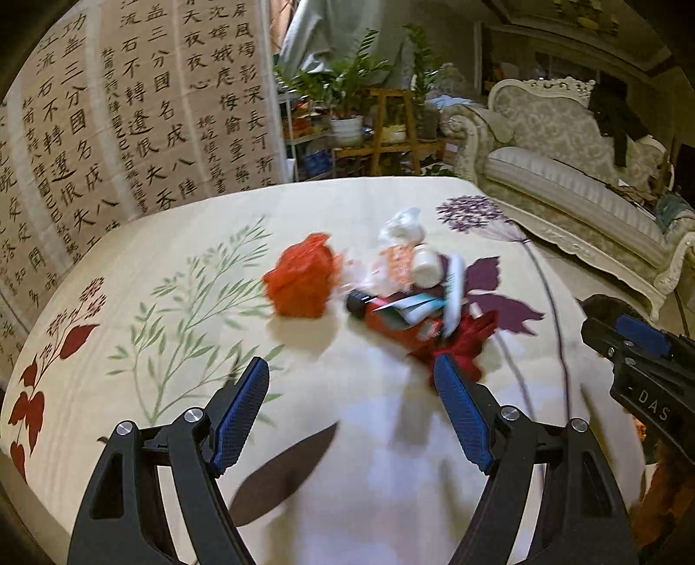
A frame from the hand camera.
What's the camera's distance to the red bottle at (360, 304)? (Unit: inches) Just the number.
7.3
What's the camera's distance to the orange-red bag at (300, 283)? (Unit: inches) Just the number.
7.0
What's the camera's distance to the wooden stand at (413, 146)? (Unit: inches) Just the number.
43.4
Straight-line distance, the red bottle at (360, 304) to the orange-red bag at (300, 283)? (Unit: inches) Just the number.
1.7
To grasp the orange-red bag at (300, 283), what opening width is needed? (Unit: inches) Just the number.
2.0
